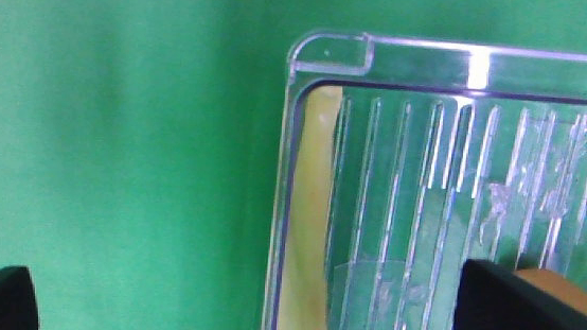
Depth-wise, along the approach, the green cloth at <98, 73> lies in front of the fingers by 3.2 in.
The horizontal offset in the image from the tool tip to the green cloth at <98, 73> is 2.0 in left.
